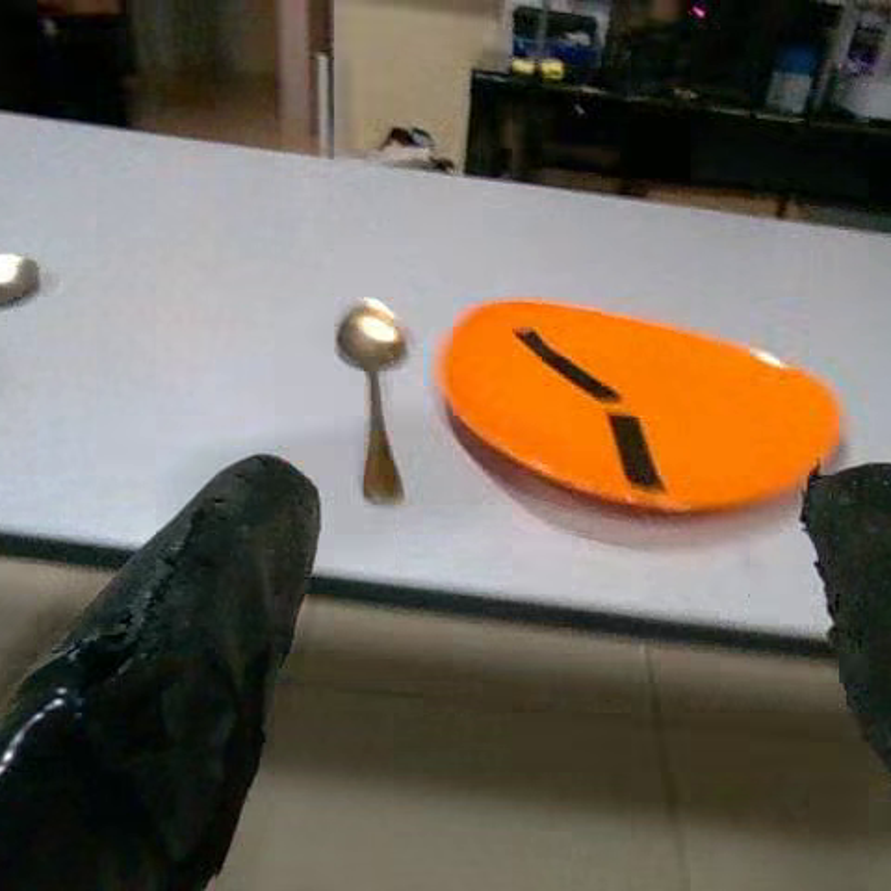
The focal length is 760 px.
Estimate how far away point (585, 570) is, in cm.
29.7
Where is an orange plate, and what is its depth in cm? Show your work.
Location: (633, 407)
Edges: (433, 370), (830, 457)
Apparent size = sqrt((830 - 433)^2 + (457 - 370)^2) = 406 px
Real size ≈ 20.6 cm
Distance = focal length * real size / apparent size = 760 * 20.6 / 406 = 38.6 cm
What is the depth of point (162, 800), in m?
0.063
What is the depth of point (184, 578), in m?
0.069
